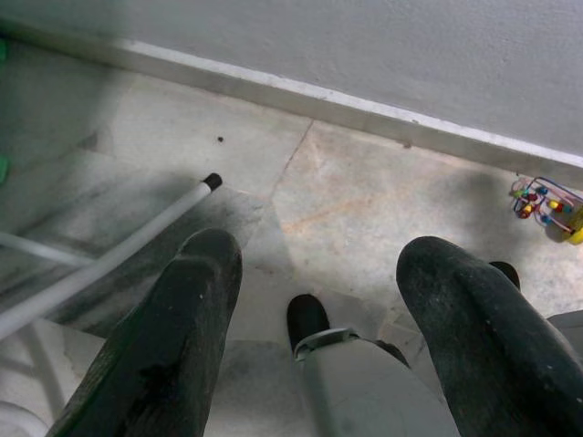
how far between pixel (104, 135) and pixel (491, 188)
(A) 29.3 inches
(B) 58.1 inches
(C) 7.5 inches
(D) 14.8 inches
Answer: A
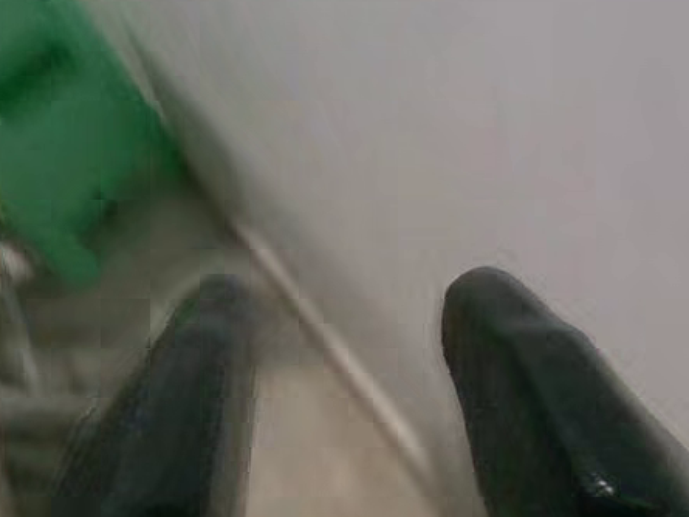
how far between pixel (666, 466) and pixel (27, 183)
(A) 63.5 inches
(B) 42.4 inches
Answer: B
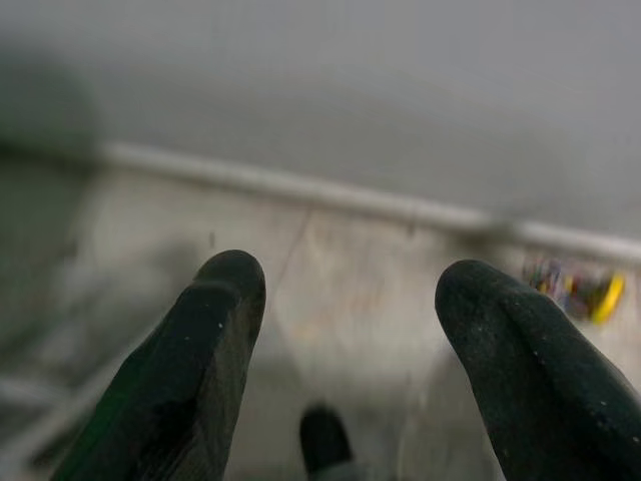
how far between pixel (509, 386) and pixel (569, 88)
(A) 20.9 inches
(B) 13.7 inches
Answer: B
